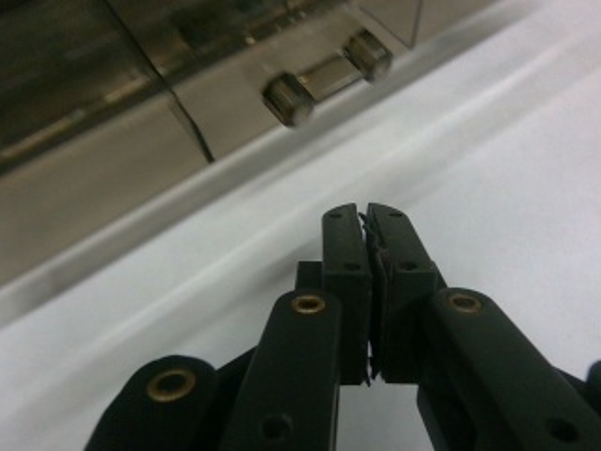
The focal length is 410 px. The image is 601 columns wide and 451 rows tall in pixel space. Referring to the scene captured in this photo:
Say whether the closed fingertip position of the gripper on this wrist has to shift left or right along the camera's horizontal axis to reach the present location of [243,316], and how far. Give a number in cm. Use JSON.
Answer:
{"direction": "left", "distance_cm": 3.3}

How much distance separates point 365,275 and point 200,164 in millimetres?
99

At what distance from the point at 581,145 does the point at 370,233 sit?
0.324 feet

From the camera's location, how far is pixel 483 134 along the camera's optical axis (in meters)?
0.146

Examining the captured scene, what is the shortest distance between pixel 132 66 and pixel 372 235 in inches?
4.89

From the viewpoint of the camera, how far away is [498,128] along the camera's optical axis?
0.146 meters

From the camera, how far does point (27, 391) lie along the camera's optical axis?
124 millimetres

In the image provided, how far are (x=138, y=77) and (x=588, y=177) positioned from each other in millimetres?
171

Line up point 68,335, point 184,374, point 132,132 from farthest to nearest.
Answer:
point 132,132, point 68,335, point 184,374

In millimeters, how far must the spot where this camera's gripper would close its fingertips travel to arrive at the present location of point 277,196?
43

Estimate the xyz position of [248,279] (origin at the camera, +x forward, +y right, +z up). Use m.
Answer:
(0.131, -0.016, -0.017)

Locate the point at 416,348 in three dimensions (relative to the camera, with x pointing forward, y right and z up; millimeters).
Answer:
(77, 22, -24)

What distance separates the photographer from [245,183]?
14.8cm

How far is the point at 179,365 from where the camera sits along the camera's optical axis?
0.206ft

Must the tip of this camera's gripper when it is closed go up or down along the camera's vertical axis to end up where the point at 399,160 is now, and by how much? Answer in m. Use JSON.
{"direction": "up", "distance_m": 0.031}

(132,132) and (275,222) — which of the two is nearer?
(275,222)

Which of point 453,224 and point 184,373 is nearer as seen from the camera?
point 184,373

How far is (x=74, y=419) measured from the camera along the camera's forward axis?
118mm

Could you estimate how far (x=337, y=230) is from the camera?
93mm

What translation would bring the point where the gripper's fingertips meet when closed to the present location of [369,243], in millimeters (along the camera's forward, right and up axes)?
(-20, 0, 4)

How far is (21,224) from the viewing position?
153mm

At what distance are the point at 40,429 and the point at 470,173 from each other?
0.154 meters

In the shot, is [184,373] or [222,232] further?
[222,232]

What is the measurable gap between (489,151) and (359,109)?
51 millimetres

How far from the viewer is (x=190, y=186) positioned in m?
0.151

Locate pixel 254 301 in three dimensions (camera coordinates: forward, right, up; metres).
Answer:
(0.127, -0.014, -0.024)

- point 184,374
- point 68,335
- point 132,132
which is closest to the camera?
point 184,374
